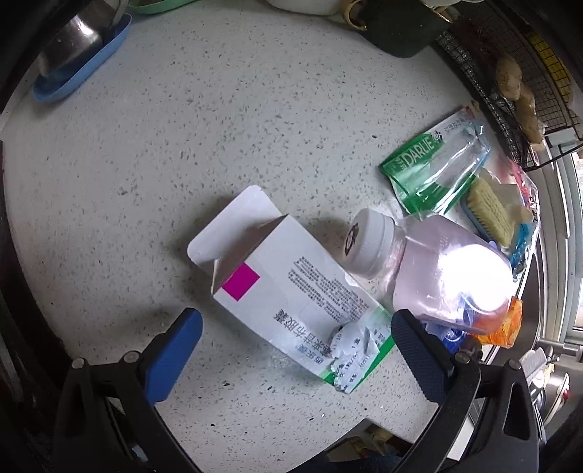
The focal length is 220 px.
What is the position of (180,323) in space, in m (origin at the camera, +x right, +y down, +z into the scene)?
(-0.053, 0.036, 0.089)

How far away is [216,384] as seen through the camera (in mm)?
120

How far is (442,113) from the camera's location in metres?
0.177

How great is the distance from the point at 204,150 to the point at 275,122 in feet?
0.161

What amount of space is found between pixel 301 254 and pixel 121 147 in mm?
138

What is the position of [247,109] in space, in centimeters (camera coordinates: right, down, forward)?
(-3.2, -9.0, 12.7)

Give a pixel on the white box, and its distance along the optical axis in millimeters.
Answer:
(284, 284), 108 millimeters

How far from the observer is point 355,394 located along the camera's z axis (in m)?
0.144

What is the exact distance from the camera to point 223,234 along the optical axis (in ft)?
0.379

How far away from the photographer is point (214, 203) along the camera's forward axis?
0.123 metres

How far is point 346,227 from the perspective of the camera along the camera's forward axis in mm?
144

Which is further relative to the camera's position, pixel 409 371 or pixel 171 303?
pixel 409 371

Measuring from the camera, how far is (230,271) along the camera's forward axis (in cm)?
10.6

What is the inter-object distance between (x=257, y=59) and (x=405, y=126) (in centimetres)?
13.6

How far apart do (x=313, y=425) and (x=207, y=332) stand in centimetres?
11.5

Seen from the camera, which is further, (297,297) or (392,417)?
(392,417)

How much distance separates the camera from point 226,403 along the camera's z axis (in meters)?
0.121

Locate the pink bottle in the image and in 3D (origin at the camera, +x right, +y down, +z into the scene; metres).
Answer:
(437, 269), at (0.082, 0.014, 0.110)
